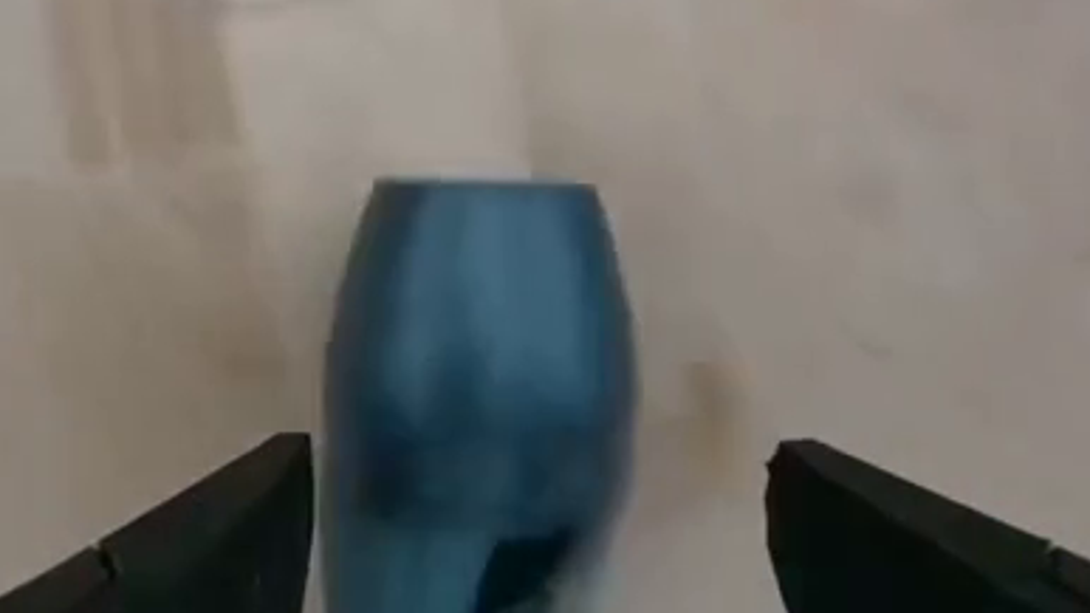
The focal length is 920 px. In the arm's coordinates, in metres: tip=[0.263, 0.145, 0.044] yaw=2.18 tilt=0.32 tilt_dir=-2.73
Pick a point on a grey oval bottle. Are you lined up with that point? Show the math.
Grey oval bottle: pixel (478, 436)
Spot straight below the gripper: (531, 467)
Error right in the picture ≈ -0.007 m
Error up in the picture ≈ 0.004 m
Picture right, in the arm's axes = (cos(yaw), sin(yaw)) = (cos(2.18), sin(2.18)) = (-0.572, 0.820)
Picture up, in the arm's axes = (-sin(yaw), cos(yaw)) = (-0.820, -0.572)
Move = error right × picture right + error up × picture up = -0.007 × (-0.572, 0.820) + 0.004 × (-0.820, -0.572) = (0.001, -0.008) m
New position = tip + move = (0.263, 0.145) + (0.001, -0.008) = (0.264, 0.137) m
Distance to move = √(0.001² + (-0.008)²) = 0.008 m
Lined up (within 0.02 m)? 0.008 < 0.02, so yes
